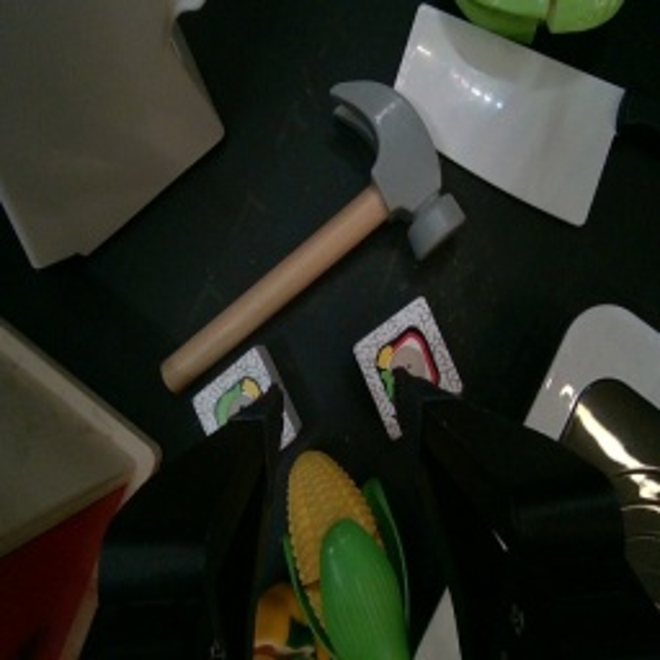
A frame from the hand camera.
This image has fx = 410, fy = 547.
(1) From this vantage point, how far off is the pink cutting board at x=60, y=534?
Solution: I can't find the pink cutting board in this picture.
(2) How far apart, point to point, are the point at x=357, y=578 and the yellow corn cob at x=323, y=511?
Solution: 25 mm.
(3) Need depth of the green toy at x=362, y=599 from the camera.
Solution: 164 mm.
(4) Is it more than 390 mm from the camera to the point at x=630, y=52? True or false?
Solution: False.
